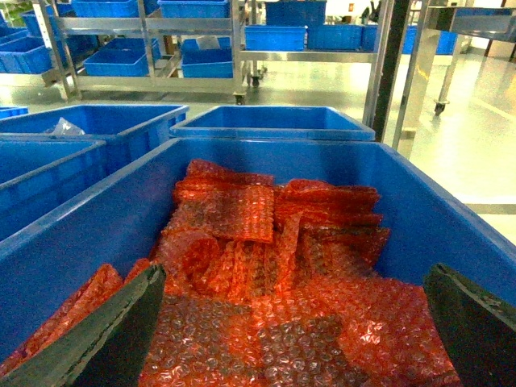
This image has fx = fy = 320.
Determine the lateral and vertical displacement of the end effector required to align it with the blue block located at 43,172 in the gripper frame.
280 mm left / 96 mm down

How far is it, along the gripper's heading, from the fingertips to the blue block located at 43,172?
272 mm

